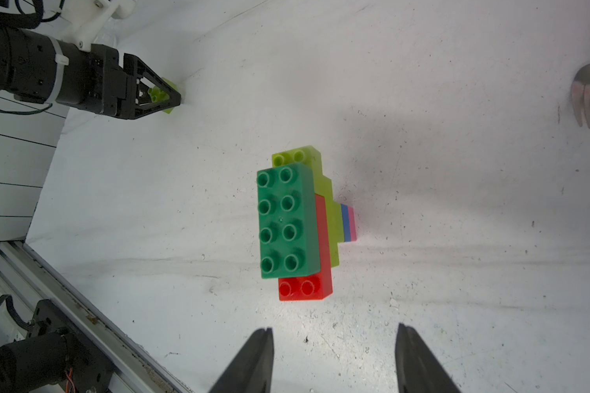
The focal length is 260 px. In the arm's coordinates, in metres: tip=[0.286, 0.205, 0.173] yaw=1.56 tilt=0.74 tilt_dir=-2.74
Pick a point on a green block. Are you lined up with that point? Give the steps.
Green block: pixel (298, 223)
Going straight down, the gripper lands at: (393, 288)
Error right in the picture ≈ -0.038 m
Error up in the picture ≈ 0.046 m
Picture right, in the arm's axes = (cos(yaw), sin(yaw)) = (cos(1.56), sin(1.56)) = (0.011, 1.000)
Picture up, in the arm's axes = (-sin(yaw), cos(yaw)) = (-1.000, 0.011)
Move = error right · picture right + error up · picture up = -0.038 · (0.011, 1.000) + 0.046 · (-1.000, 0.011) = (-0.046, -0.037) m
New position = tip + move = (0.286, 0.205) + (-0.046, -0.037) = (0.240, 0.168) m
Length of the move = √((-0.046)² + (-0.037)²) = 0.059 m
Lined up (within 0.02 m)? 0.059 ≥ 0.02, so no
